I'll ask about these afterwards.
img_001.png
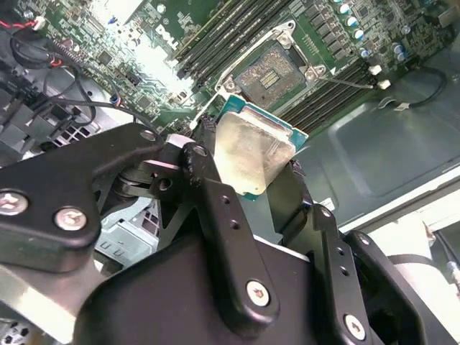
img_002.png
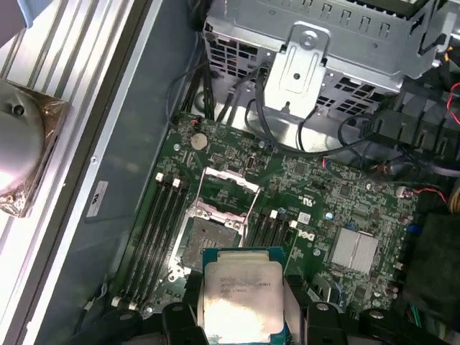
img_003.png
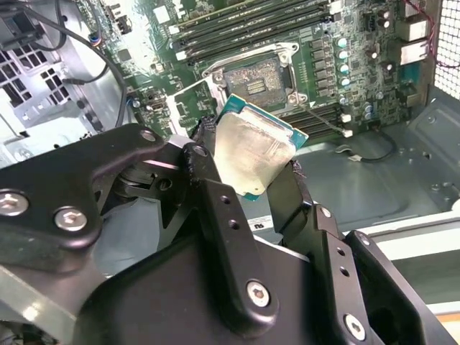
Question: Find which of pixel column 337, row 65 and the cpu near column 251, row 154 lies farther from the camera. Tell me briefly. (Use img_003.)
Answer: pixel column 337, row 65

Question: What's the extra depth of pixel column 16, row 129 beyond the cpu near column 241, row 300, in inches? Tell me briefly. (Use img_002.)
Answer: By about 6.7 inches.

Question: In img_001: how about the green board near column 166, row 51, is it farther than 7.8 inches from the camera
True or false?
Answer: true

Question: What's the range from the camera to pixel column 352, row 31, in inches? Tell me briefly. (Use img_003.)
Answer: Looks like 10.8 inches.

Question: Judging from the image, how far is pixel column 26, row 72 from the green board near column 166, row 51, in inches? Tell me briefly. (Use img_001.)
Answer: Around 5.7 inches.

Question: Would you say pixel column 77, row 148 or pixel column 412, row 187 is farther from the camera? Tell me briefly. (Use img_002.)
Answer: Pixel column 412, row 187 sits farther back.

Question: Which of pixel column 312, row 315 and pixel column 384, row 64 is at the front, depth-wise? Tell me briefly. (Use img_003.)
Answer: The nearer one is pixel column 312, row 315.

